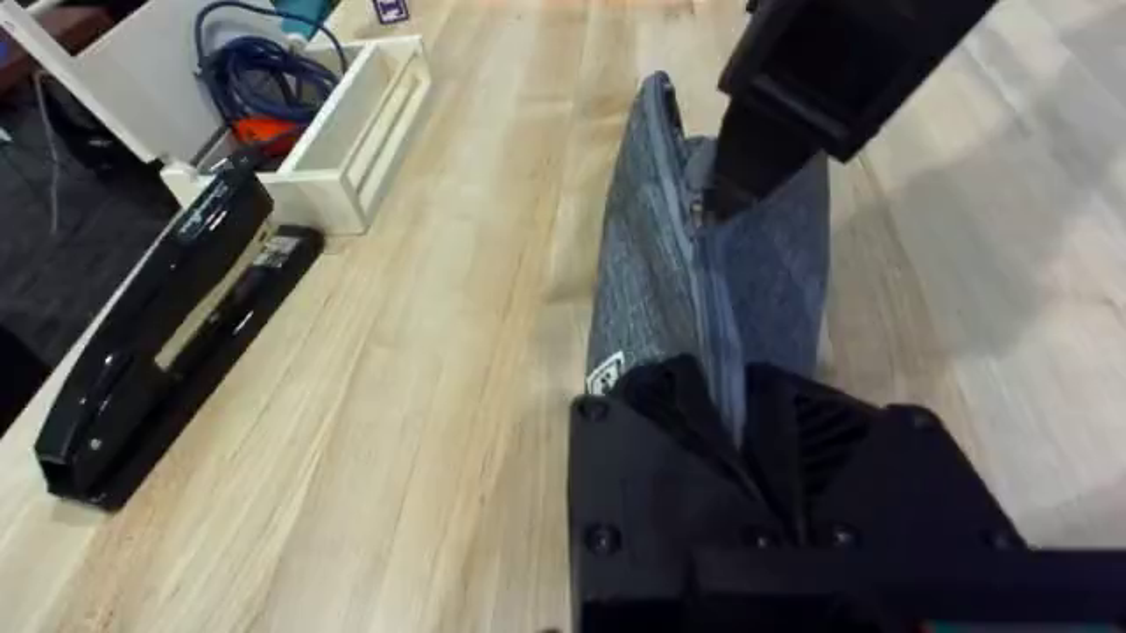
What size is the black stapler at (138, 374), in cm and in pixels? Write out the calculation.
Actual size ≈ 16.9 cm
Edge pixels: (49, 488), (271, 205)
Apparent size = √((271 − 49)² + (488 − 205)²) = 360 px
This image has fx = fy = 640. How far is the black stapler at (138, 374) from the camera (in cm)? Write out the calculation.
Depth = focal length × actual size ÷ apparent size = 640 × 16.9 ÷ 360 = 30.0 cm
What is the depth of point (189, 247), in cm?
31.4
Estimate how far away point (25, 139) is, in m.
2.292
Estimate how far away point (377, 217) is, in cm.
40.7
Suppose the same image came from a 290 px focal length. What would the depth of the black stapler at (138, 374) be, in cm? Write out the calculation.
Depth = focal length × actual size ÷ apparent size = 290 × 16.9 ÷ 360 = 13.6 cm
